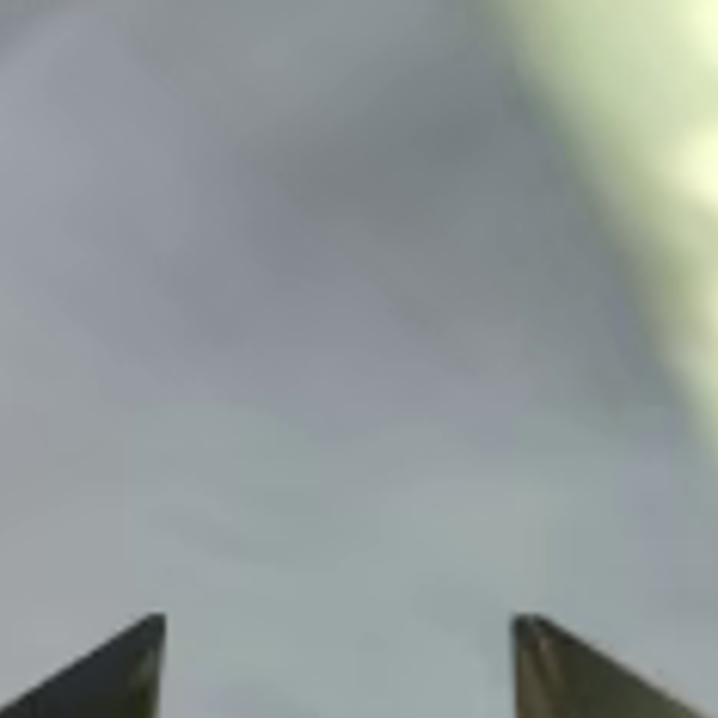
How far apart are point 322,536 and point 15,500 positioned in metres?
0.086

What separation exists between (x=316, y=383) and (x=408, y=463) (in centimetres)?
2.2

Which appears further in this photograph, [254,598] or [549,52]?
[254,598]

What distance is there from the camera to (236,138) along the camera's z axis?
0.802ft

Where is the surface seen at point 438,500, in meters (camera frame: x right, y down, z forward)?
(0.014, 0.025, 0.250)

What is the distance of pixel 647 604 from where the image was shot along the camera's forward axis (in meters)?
0.235

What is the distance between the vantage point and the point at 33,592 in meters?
0.328

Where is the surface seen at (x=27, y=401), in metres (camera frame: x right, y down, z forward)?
(-0.071, 0.009, 0.301)

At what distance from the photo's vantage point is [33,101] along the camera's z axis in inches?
10.58

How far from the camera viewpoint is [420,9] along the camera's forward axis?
217mm

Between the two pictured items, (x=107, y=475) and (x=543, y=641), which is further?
(x=107, y=475)

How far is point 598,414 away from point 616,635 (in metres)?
0.042

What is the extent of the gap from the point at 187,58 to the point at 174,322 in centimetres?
5.2

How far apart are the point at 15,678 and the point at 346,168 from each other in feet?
0.596

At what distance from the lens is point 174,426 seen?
281mm

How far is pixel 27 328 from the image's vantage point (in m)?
0.293

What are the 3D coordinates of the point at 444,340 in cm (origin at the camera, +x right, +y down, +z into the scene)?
(1.4, -0.3, 23.6)

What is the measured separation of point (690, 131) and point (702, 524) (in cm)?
6.3

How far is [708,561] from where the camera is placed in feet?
0.738

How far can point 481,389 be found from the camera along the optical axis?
0.236m
